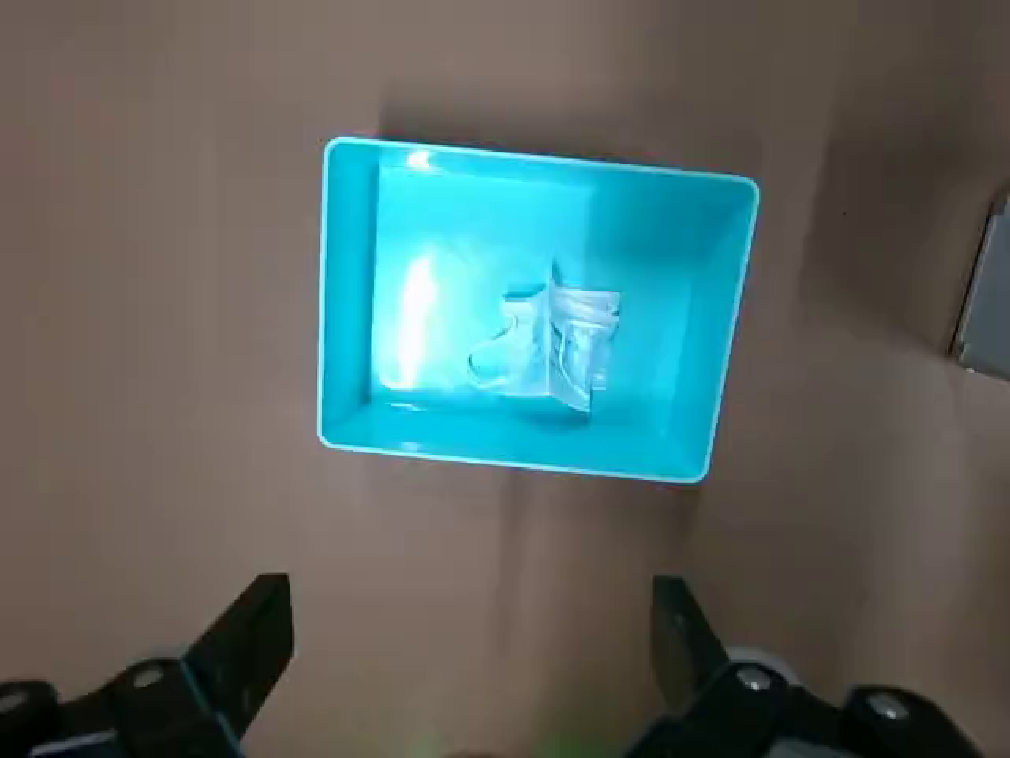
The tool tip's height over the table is 43.4 cm.
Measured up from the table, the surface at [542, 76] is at 0.0 cm.
